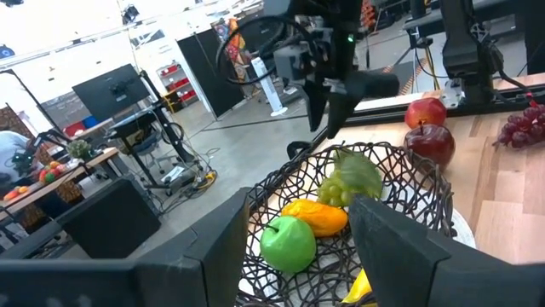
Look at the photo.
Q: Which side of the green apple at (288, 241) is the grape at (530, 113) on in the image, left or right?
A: right
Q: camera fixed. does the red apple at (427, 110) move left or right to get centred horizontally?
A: left
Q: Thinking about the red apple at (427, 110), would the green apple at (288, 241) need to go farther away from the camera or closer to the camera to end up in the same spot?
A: farther
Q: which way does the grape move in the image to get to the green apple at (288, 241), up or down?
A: down
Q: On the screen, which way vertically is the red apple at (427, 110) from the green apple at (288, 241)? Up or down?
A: up
